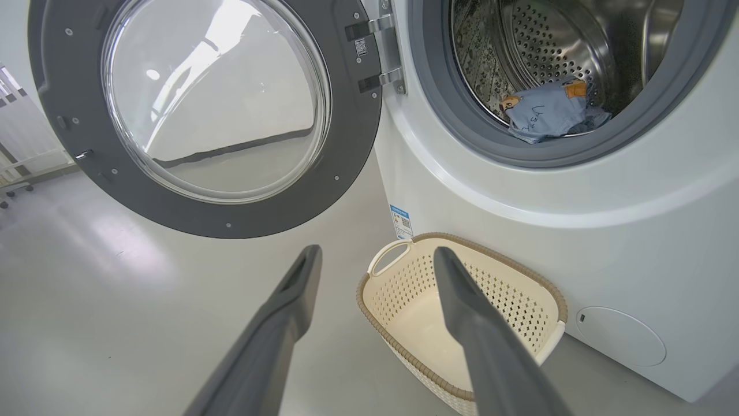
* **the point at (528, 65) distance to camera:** 0.554 m
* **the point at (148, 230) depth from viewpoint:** 1.127 m
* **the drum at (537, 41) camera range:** 0.523 m
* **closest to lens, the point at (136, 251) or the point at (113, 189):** The point at (113, 189)
